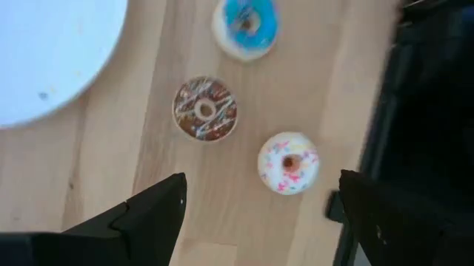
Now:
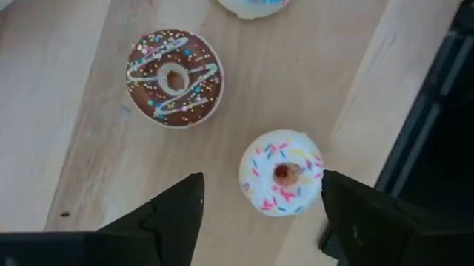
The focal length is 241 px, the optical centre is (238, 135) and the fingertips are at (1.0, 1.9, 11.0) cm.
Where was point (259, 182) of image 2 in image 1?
[273, 172]
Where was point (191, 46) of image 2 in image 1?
[215, 86]
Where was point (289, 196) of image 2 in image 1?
[295, 178]
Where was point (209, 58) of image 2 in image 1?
[228, 92]
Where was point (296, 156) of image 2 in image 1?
[296, 149]
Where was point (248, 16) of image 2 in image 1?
[248, 60]
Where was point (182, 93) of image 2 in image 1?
[212, 118]
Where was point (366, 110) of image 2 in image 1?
[341, 109]
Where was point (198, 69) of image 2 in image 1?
[221, 100]
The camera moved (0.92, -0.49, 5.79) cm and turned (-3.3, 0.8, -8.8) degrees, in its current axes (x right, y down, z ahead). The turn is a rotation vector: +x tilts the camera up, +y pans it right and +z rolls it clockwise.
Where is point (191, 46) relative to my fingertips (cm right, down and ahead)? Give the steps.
Match in image 1: (215, 86)
Lens distortion: small
With the camera's turn undone = (215, 86) rotated by (3.3, -0.8, 8.8) degrees = (220, 68)
Shift in x = 220 − 191 = 29 px
Pixels from centre = 220 − 238 = -18 px
Depth = (focal length × move right − pixels from centre × move ahead) ÷ shift = (241 × 0.92 − (-18) × 5.79) ÷ 29 = (221.72 − (-104.22)) ÷ 29 = 325.94 ÷ 29 = 11.2 cm
Right of the camera = (x − centre x) × depth ÷ focal length = (191 − 238) × 11.2 ÷ 241 = -2.2 cm
Down from the camera = (y − centre y) × depth ÷ focal length = (46 − 135) × 11.2 ÷ 241 = -4.1 cm
Offset = (right, down, depth) − fingertips = (-2.2, -4.1, 11.2) − (1.0, 1.9, 11.0) = (-3.2, -6.0, 0.2) cm
If I closed now, would that point be between the fingertips? no
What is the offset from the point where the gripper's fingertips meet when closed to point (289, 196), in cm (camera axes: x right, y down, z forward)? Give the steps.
Match in image 1: (295, 178)
Lens distortion: small
With the camera's turn undone = (295, 178) rotated by (3.3, -0.8, 8.8) degrees = (285, 172)
Shift in y = 172 − 196 = -24 px
Pixels from centre = 172 − 135 = 37 px
Depth = (focal length × move down − pixels from centre × move ahead) ÷ shift = (241 × (-0.49) − 37 × 5.79) ÷ (-24) = (-118.09 − 214.23) ÷ (-24) = -332.32 ÷ (-24) = 13.8 cm
Right of the camera = (x − centre x) × depth ÷ focal length = (289 − 238) × 13.8 ÷ 241 = 2.9 cm
Down from the camera = (y − centre y) × depth ÷ focal length = (196 − 135) × 13.8 ÷ 241 = 3.5 cm
Offset = (right, down, depth) − fingertips = (2.9, 3.5, 13.8) − (1.0, 1.9, 11.0) = (1.9, 1.6, 2.8) cm
If I closed now, would that point be between the fingertips? no
